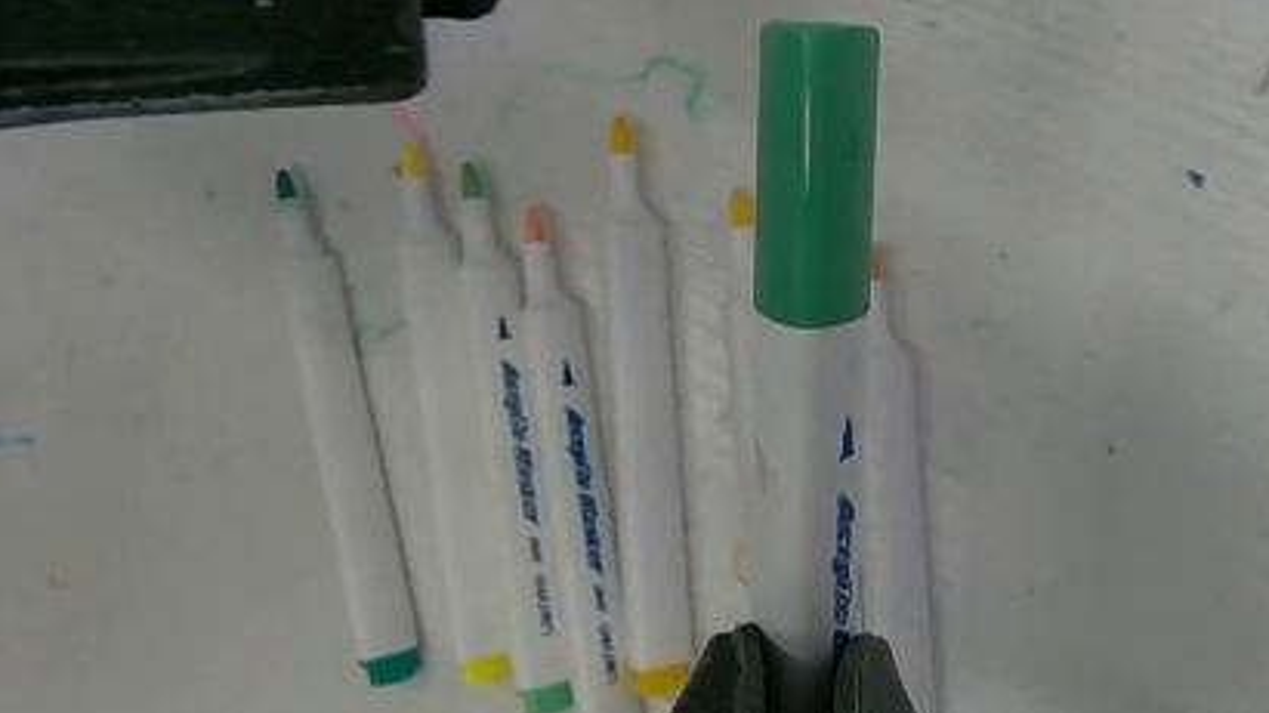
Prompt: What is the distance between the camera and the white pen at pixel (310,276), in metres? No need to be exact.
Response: 0.26 m

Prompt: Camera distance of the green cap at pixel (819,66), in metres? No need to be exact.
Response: 0.12 m

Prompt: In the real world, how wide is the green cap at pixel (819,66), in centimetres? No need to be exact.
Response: 1 cm

